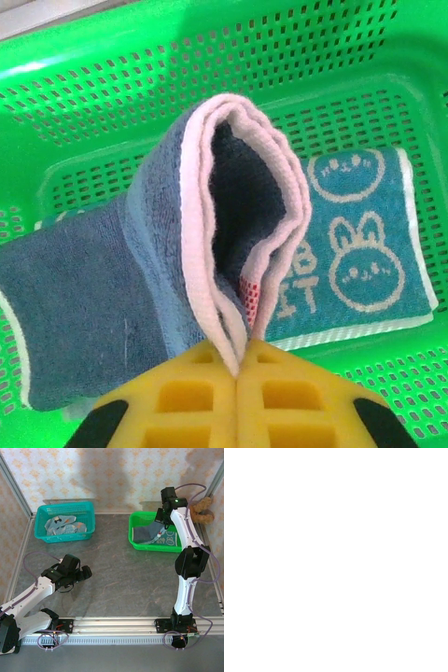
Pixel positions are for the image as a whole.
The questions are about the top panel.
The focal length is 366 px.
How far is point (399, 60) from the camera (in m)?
0.245
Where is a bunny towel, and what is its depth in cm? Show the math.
Location: (360, 253)
Opposite edges: (321, 156), (355, 337)
Size in pixels = √((355 - 321)² + (337 - 156)²) = 184 px
Actual size ≈ 12.8 cm
Depth = focal length · actual size / size in pixels = 366 · 12.8 / 184 = 25.5 cm
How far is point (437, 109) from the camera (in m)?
0.249
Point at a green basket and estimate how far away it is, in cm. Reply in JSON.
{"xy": [216, 56], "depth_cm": 21.1}
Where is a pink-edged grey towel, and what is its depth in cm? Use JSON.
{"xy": [207, 214], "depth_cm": 8.3}
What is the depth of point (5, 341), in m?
0.226
